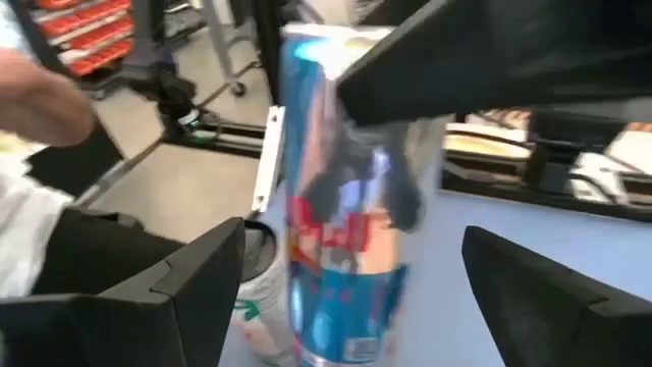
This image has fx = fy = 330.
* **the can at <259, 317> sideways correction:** Left 2.4 in.
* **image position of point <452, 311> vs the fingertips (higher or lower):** Lower.
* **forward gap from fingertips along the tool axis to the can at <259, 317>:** 3.5 in.
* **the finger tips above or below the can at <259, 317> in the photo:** Above.
